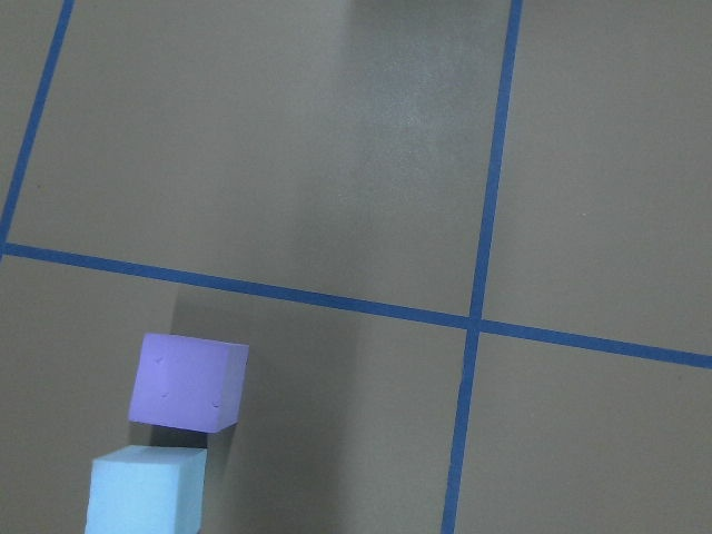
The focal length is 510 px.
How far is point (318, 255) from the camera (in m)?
0.425
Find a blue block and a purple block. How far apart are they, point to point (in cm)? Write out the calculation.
Blue block: at (147, 488), depth ≈ 33.9 cm
Purple block: at (189, 377), depth ≈ 35.3 cm
Offset across the image ≈ 7.4 cm
Depth offset = 35.3 − 33.9 = 1.4 cm
Total distance = √(offset across the image² + depth offset²) = √(7.4² + 1.4²) = 7.5 cm
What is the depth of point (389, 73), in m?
0.449
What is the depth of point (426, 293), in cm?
41.8
